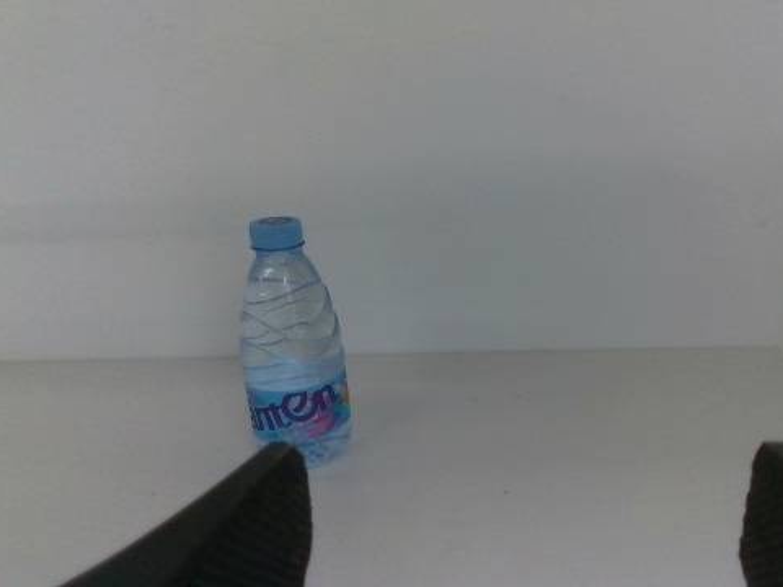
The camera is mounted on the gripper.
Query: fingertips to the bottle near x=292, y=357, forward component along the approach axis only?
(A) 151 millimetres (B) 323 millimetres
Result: B
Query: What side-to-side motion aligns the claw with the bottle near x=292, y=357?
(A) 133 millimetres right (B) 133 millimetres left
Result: B
